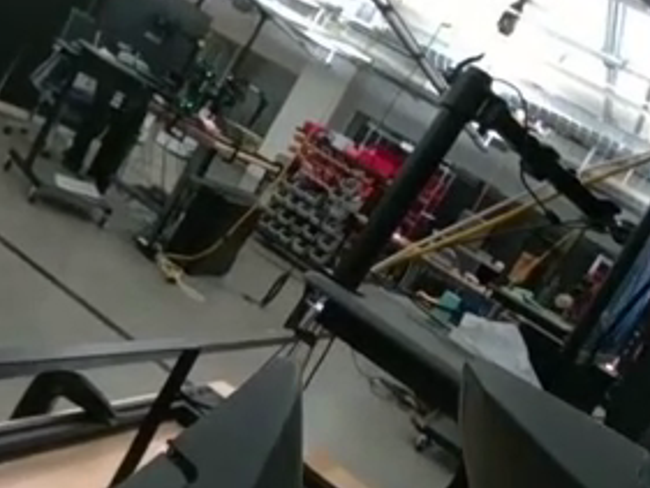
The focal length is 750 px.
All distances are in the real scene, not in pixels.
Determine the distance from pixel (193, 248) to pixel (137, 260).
Straight line: 0.45 meters.
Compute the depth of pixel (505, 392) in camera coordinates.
It's about 0.09 meters away.
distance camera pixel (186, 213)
4.60 meters, roughly.
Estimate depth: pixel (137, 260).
4.34 meters, roughly.
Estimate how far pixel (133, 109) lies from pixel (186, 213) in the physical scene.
Close to 0.72 meters.
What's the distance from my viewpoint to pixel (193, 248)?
Estimated at 4.70 meters.
